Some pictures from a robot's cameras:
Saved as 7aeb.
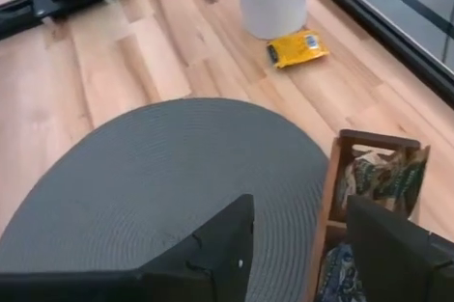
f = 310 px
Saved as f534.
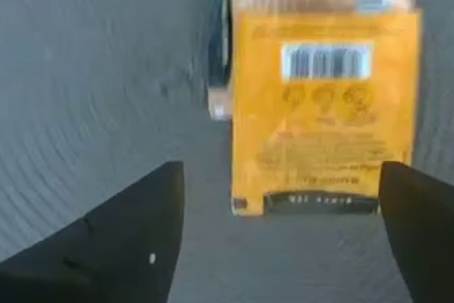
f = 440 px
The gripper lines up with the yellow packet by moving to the right.
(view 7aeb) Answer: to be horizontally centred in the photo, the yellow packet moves left.
